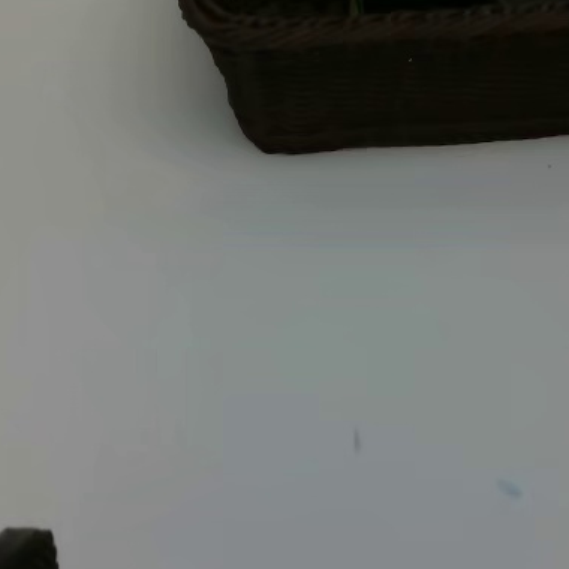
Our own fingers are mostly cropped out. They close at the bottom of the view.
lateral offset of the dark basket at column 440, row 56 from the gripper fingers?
5.8 centimeters right

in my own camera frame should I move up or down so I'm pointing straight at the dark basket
Up

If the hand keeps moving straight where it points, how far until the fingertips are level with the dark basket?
39.0 centimeters

